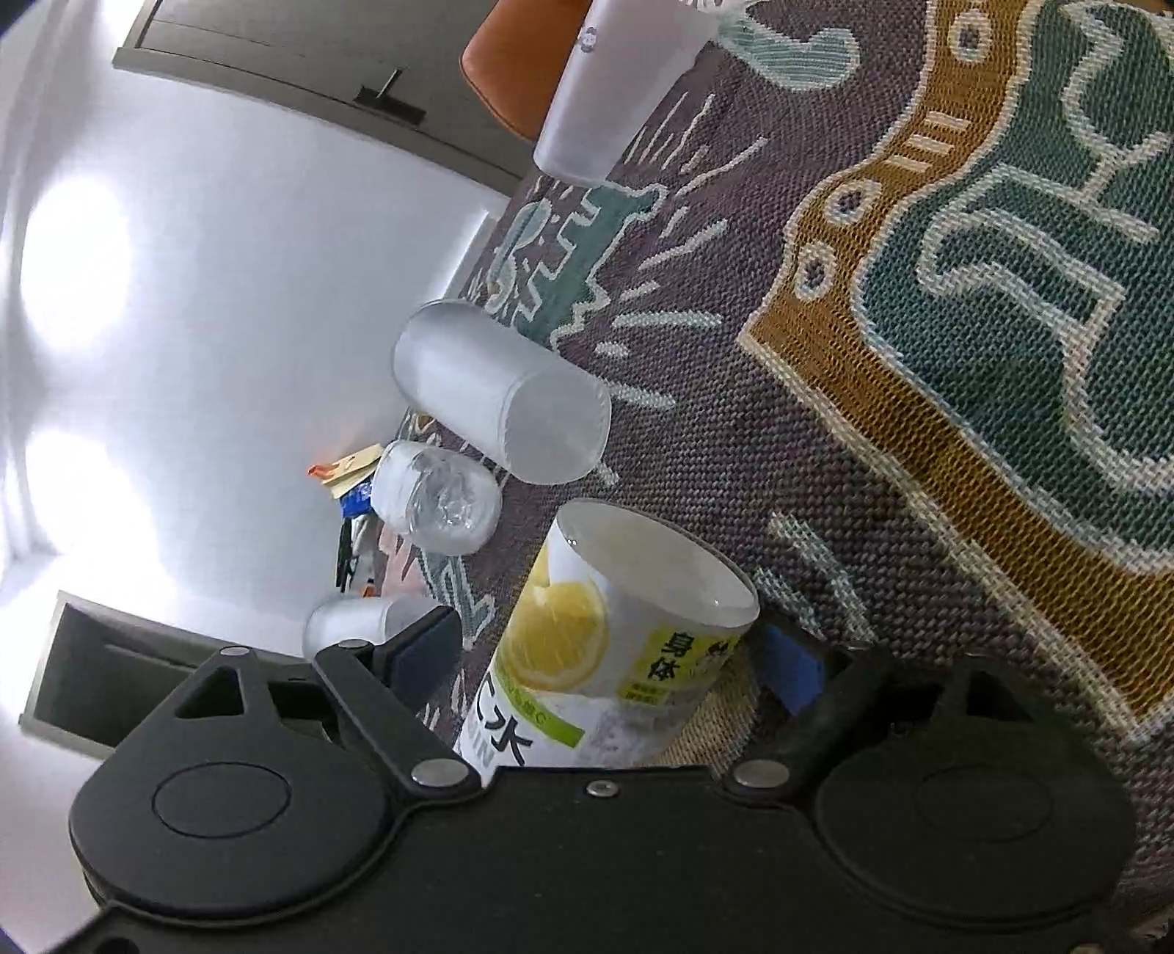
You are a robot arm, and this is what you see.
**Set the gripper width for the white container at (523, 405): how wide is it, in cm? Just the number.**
5.5

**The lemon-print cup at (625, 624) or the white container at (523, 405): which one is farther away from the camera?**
white container

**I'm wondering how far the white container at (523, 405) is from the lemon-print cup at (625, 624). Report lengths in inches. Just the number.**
5.2

